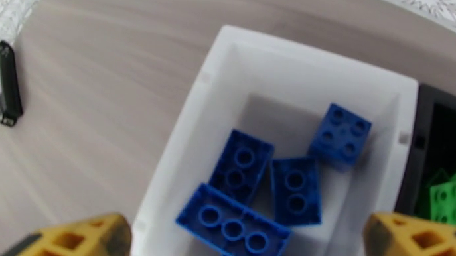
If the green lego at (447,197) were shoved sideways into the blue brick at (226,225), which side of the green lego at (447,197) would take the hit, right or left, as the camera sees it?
Left.
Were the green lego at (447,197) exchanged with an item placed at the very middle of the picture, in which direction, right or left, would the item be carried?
Right.
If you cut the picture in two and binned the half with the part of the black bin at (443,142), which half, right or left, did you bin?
Right.
